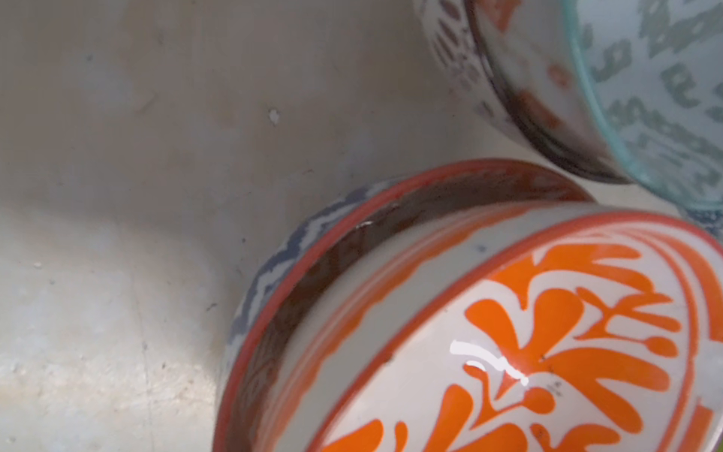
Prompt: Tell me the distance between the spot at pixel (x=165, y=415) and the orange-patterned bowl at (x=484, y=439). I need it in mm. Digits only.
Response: 97

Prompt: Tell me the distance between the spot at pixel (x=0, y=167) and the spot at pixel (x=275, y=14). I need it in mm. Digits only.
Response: 81

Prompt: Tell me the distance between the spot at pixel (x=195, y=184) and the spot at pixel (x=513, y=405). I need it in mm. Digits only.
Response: 112

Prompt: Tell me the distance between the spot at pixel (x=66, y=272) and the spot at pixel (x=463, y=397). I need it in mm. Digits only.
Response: 121

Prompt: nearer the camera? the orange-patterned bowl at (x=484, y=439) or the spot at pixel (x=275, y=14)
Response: spot at pixel (x=275, y=14)

